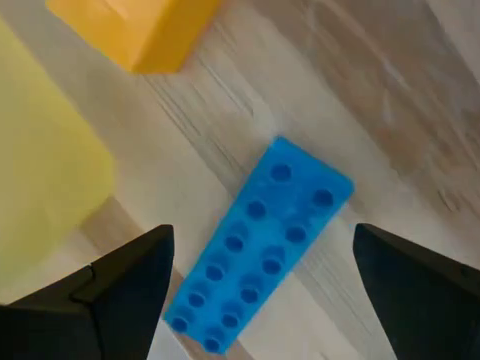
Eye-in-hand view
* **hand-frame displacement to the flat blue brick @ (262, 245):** left by 0.2 cm, down by 0.6 cm and forward by 0.6 cm
